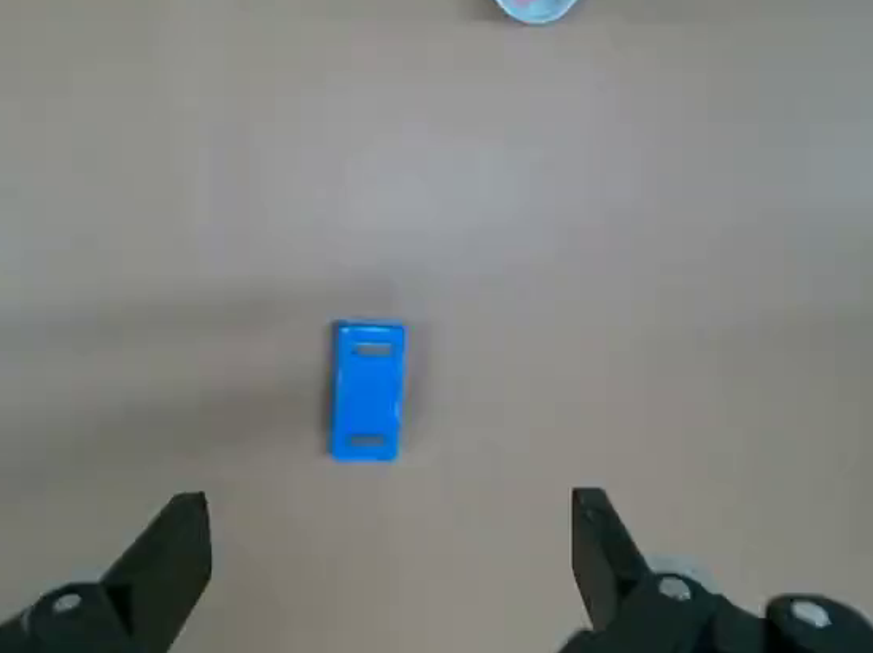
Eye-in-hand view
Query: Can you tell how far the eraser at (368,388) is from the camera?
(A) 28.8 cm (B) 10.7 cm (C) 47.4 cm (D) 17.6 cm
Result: C
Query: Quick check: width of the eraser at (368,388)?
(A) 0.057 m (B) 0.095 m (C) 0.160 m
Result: A
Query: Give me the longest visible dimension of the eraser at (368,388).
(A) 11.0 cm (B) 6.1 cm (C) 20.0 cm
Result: A
